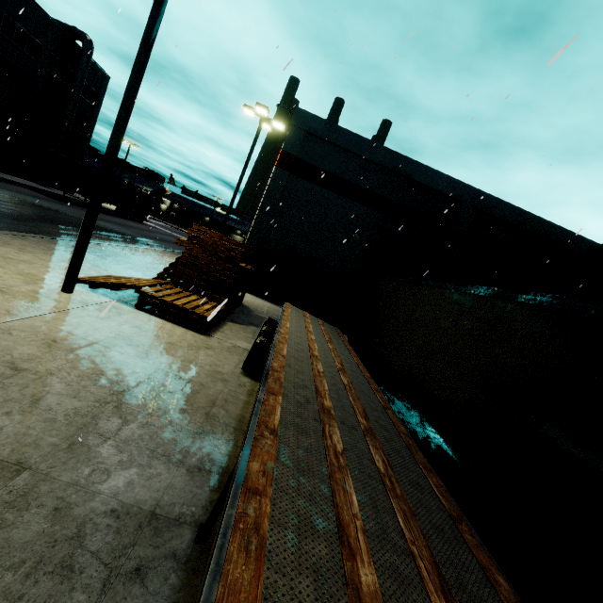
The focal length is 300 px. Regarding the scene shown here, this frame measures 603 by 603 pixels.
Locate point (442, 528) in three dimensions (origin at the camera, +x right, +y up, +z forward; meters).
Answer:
(1.12, -1.80, 2.39)

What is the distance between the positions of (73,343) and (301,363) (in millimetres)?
4049

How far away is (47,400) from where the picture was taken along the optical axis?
3787mm

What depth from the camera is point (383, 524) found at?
2.09 m

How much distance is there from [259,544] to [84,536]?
208cm

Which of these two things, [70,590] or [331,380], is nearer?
[70,590]

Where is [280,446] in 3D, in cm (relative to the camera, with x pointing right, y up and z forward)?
(-17, -113, 235)

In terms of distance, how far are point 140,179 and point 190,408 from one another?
8736 cm

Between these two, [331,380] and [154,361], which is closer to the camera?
[331,380]

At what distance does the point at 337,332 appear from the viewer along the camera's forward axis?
955 centimetres

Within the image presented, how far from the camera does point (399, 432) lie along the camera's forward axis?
152 inches

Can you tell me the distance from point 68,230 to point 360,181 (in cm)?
1639

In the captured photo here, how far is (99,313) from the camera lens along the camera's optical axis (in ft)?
22.7

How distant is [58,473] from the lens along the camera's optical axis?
2.96 meters

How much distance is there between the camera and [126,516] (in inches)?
111

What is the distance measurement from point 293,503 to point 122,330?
6.11 meters

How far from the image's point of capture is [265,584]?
1328mm

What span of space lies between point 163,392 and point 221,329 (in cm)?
448

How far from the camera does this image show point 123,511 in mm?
2855

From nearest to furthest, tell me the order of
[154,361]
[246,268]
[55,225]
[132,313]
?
[154,361], [132,313], [246,268], [55,225]

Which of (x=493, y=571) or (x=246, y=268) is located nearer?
(x=493, y=571)

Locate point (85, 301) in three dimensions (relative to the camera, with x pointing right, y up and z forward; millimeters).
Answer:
(-5191, 11, 7238)

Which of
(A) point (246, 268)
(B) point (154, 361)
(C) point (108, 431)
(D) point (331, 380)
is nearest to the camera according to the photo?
(C) point (108, 431)
